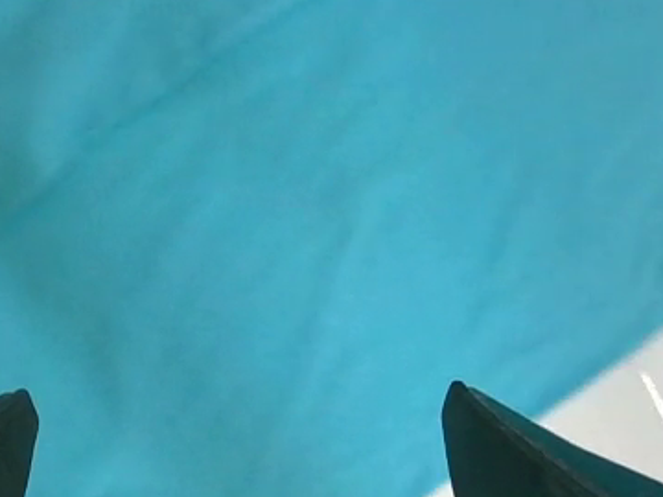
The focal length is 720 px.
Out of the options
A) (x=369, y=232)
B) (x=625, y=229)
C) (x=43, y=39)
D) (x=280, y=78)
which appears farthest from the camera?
(x=625, y=229)

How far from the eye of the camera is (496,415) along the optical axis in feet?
0.411

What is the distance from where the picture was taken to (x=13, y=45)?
263mm

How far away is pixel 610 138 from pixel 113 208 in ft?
0.741

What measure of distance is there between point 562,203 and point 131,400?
0.699 ft

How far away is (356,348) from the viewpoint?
0.323 meters

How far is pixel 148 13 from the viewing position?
27.8cm

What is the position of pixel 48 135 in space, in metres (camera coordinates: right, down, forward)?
(-0.109, -0.044, 0.271)

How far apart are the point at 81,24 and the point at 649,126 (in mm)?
256

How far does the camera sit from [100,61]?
0.899 feet

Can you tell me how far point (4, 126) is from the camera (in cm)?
26.5

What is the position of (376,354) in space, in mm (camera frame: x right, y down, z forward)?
(20, 48, 327)

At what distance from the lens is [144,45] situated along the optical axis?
0.279m

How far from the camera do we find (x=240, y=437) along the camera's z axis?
12.24 inches

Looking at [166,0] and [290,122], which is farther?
[290,122]

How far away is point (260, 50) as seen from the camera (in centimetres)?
29.4

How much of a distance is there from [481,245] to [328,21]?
11.9 centimetres

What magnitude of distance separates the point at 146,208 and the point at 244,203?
40 millimetres

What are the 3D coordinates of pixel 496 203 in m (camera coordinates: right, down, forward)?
(0.072, -0.019, 0.336)

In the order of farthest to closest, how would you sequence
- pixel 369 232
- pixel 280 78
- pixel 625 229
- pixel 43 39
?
1. pixel 625 229
2. pixel 369 232
3. pixel 280 78
4. pixel 43 39

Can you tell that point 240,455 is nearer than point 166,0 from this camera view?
No

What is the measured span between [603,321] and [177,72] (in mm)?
231

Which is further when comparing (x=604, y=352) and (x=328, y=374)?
(x=604, y=352)
